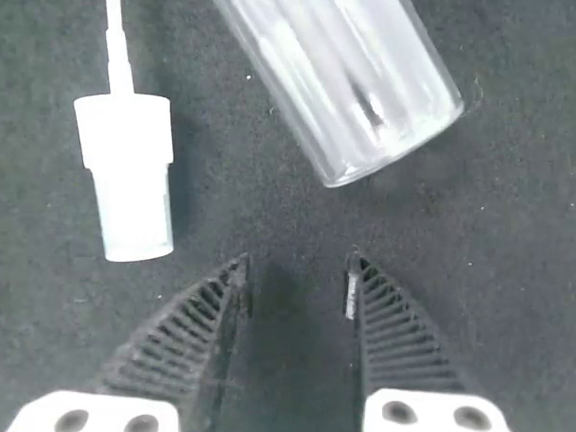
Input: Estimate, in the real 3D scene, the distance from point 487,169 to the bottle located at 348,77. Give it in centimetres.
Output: approximately 6 cm
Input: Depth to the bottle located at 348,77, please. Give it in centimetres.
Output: approximately 13 cm
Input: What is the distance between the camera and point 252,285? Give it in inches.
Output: approximately 5 in
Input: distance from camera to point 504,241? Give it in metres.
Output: approximately 0.15 m
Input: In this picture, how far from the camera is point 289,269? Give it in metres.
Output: approximately 0.13 m
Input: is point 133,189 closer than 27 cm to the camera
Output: yes
